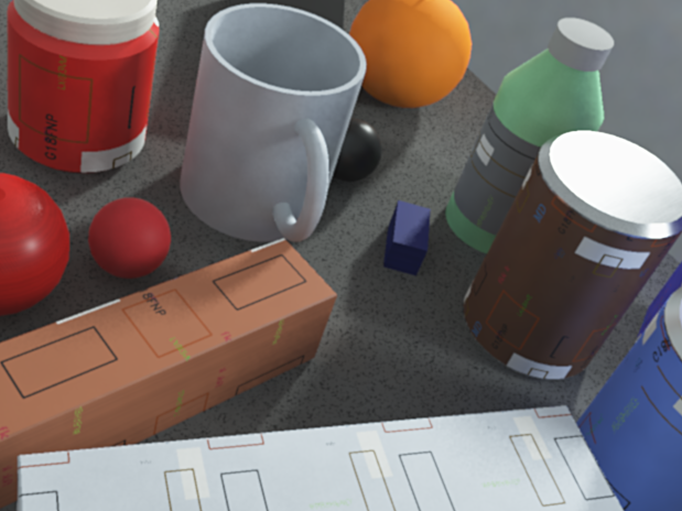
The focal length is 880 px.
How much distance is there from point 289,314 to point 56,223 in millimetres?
111

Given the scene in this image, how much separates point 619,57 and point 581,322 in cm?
65.2

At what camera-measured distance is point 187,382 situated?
36.6 centimetres

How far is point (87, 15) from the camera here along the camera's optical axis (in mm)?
421

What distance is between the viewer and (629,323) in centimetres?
51.3

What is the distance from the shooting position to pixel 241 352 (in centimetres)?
38.0

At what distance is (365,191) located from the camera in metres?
0.54

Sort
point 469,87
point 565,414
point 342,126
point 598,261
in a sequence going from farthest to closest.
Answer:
point 469,87, point 342,126, point 598,261, point 565,414

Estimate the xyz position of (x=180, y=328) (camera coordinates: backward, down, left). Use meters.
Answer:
(-0.364, 0.030, 0.067)

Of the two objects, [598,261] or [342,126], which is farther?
[342,126]

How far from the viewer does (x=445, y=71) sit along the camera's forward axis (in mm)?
575

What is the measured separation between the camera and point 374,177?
1.808 ft

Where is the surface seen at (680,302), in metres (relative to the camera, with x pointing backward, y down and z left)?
(-0.358, 0.019, -0.135)

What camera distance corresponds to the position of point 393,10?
1.858 ft

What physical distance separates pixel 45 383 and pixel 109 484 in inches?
2.54

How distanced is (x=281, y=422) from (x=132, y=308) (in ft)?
0.29

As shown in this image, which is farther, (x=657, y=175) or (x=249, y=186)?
(x=249, y=186)
